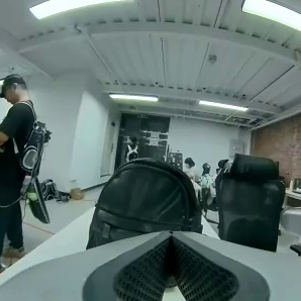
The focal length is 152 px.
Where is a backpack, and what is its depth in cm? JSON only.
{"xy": [144, 202], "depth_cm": 35.4}
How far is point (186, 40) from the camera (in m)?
1.988
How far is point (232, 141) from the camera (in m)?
4.610
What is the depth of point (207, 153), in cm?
471.4
